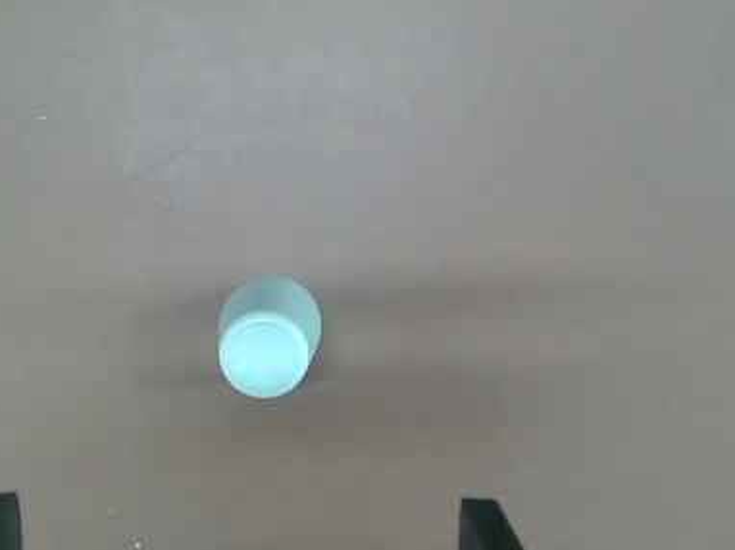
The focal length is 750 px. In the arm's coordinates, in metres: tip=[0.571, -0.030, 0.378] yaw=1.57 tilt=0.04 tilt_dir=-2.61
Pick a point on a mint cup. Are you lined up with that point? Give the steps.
Mint cup: pixel (268, 318)
Where the gripper would land: (288, 294)
Gap right in the picture ~ -0.011 m
Gap up in the picture ~ -0.007 m
Picture right, in the arm's axes = (cos(yaw), sin(yaw)) = (cos(1.57), sin(1.57)) = (0.001, 1.000)
Picture up, in the arm's axes = (-sin(yaw), cos(yaw)) = (-1.000, 0.001)
Move = gap right * picture right + gap up * picture up = -0.011 * (0.001, 1.000) + (-0.007) * (-1.000, 0.001) = (0.007, -0.011) m
Goal = tip + move = (0.571, -0.030) + (0.007, -0.011) = (0.578, -0.041) m
Distance to move = sqrt(0.007**2 + (-0.011)**2) = 0.013 m
Lined up (within 0.02 m)? 0.013 < 0.02, so yes
